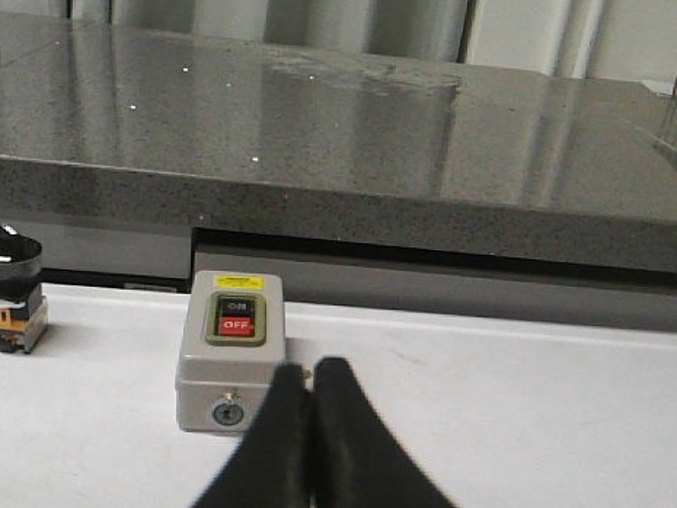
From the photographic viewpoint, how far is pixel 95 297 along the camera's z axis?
1.684 feet

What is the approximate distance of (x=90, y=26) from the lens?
99.3 cm

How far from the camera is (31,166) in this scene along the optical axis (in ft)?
1.568

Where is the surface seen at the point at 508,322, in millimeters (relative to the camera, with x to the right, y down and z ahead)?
(132, 53, 569)

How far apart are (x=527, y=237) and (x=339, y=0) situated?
2.302 feet

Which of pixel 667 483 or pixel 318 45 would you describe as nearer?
pixel 667 483

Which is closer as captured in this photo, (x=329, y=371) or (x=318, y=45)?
(x=329, y=371)

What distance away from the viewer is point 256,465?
0.082 m

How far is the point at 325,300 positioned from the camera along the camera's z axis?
55.7cm

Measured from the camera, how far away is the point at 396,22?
3.661 feet

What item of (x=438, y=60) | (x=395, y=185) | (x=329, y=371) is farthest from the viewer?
(x=438, y=60)

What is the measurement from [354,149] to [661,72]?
0.766 metres

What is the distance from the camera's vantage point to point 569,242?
0.534 meters

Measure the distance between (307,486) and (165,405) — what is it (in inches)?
13.97

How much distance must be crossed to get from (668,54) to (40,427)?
3.597 ft

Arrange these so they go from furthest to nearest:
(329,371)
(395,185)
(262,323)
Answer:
(395,185)
(262,323)
(329,371)

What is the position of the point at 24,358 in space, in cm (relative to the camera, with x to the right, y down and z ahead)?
(-19.2, 6.4, 43.6)

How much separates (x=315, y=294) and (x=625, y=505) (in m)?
0.251

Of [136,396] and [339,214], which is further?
[339,214]

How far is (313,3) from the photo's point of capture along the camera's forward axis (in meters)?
1.112

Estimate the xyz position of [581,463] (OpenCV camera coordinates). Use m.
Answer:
(0.138, 0.119, 0.426)

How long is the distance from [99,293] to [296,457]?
468 mm

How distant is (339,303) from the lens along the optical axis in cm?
56.0
